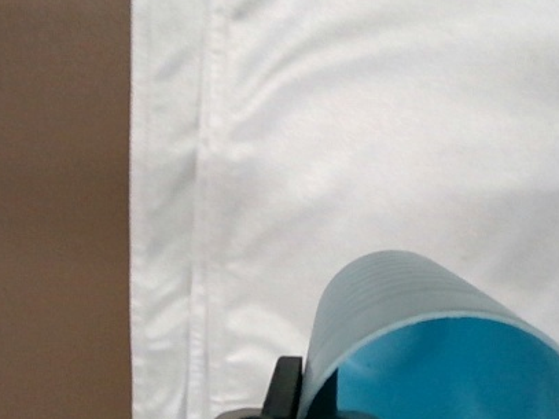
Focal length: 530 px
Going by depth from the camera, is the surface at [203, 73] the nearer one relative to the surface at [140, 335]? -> Yes
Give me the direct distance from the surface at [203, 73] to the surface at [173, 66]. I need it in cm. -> 1.8 centimeters
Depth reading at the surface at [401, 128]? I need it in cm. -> 30.4 centimeters
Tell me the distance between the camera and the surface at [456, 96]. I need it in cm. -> 29.4 centimeters
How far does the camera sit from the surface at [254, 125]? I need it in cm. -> 31.5 centimeters
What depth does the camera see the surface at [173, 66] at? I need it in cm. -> 31.2 centimeters
